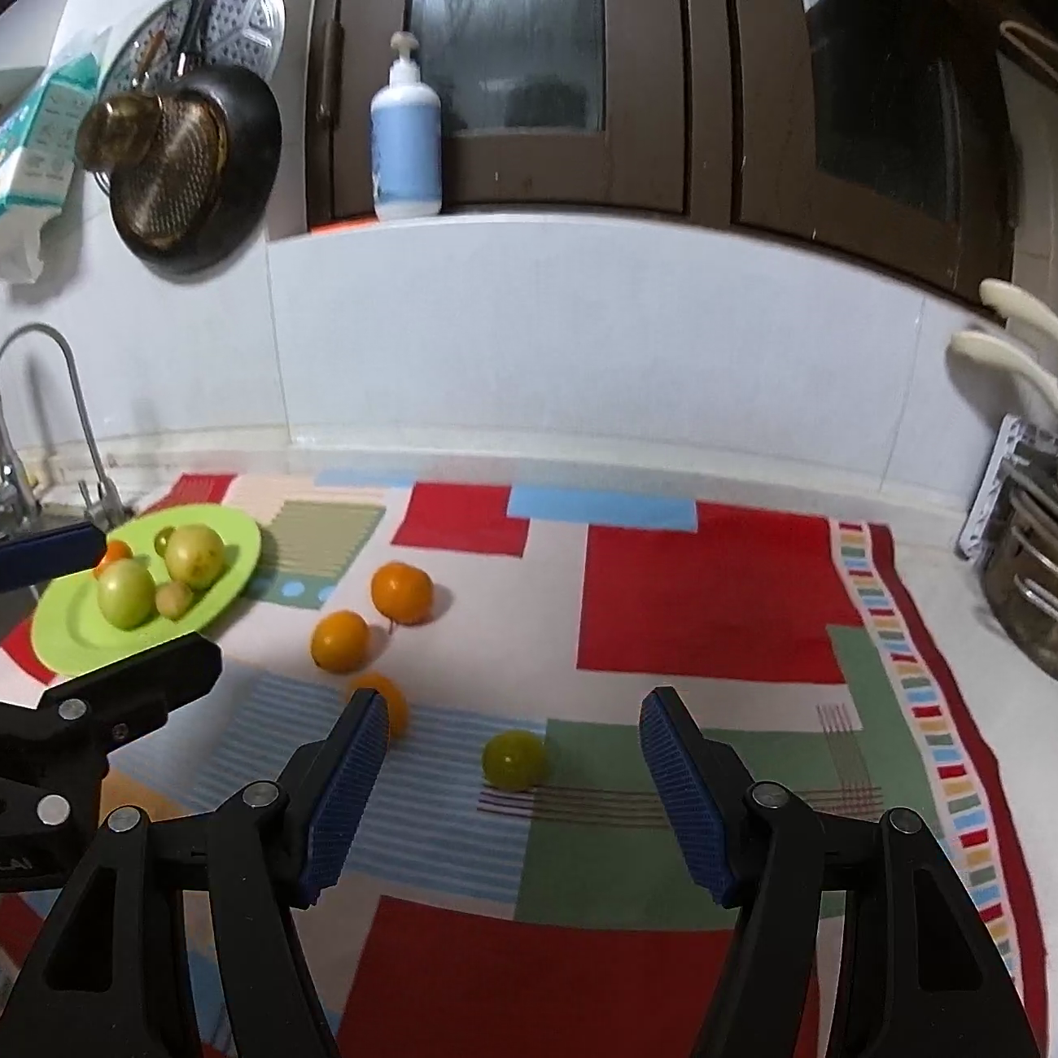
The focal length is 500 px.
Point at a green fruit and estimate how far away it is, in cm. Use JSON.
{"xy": [124, 589], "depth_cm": 26.8}
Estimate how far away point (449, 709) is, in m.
0.253
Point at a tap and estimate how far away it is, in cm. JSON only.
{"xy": [107, 509], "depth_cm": 41.7}
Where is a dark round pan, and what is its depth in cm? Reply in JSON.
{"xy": [197, 255], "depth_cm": 33.0}
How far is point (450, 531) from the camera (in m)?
0.390
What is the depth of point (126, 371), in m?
0.431
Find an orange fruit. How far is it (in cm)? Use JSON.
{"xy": [400, 589], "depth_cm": 28.9}
